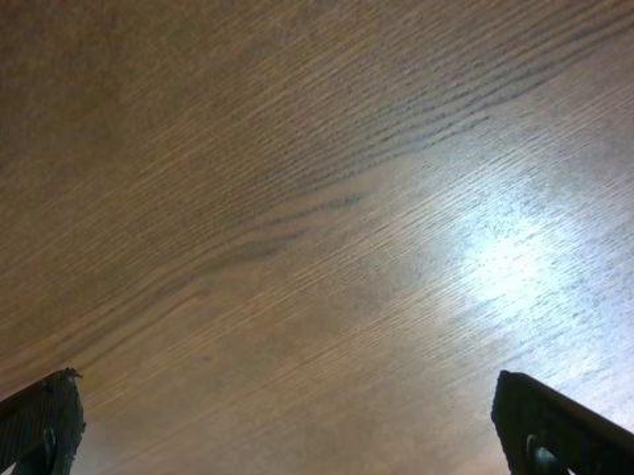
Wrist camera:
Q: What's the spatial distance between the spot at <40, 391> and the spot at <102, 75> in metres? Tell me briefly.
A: Somewhere around 0.160 m.
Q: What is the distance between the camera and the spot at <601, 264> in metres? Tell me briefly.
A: 0.268 m, roughly.
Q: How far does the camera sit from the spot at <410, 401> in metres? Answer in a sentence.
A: I'd estimate 0.286 m.
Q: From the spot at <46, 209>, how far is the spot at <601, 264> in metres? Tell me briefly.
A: ~0.316 m
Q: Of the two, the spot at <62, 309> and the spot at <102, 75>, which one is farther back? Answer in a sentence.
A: The spot at <62, 309> is more distant.
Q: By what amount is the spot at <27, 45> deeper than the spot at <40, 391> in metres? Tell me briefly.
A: 0.104 m farther.
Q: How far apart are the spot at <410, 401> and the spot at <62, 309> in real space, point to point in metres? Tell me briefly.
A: Approximately 0.220 m.
